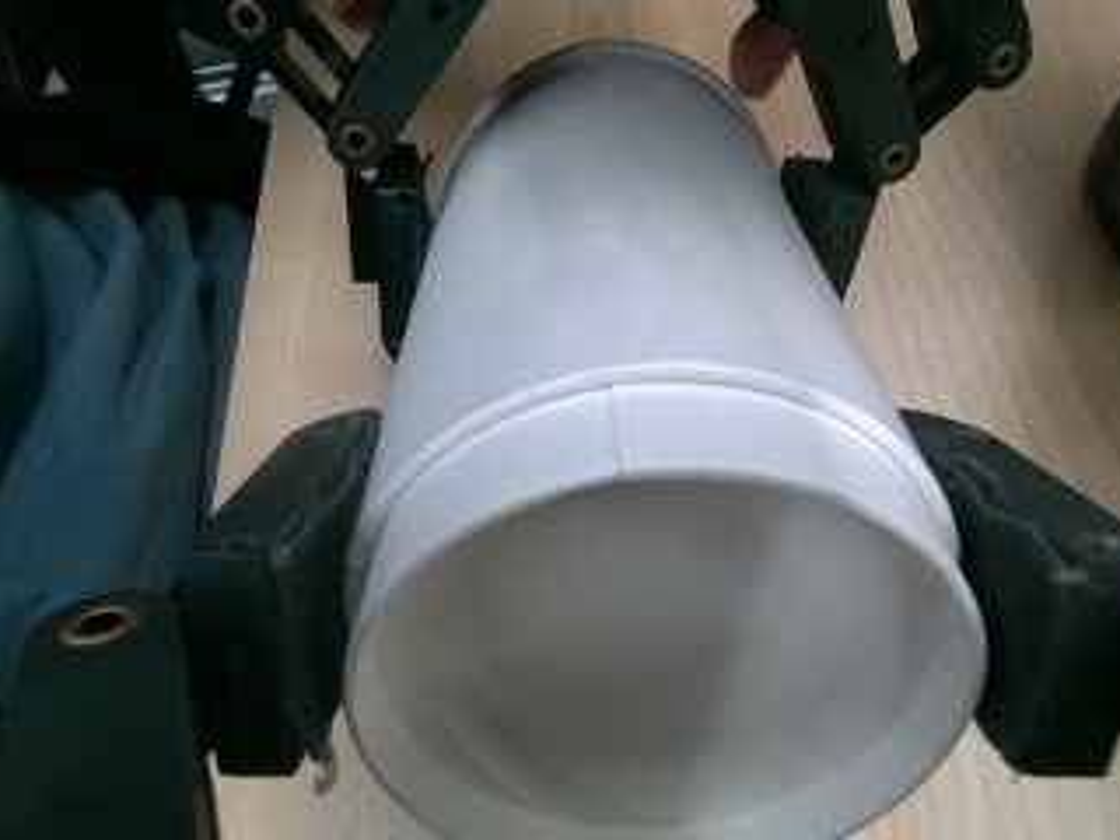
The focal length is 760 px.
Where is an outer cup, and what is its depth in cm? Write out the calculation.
Location: (666, 649)
Edge pixels: (383, 440), (908, 440)
Apparent size = 908 - 383 = 525 px
Actual size ~ 4.9 cm
Depth = focal length * actual size / apparent size = 760 * 4.9 / 525 = 7.1 cm
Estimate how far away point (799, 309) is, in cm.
7.8
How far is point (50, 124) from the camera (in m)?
0.266
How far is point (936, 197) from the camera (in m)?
0.227
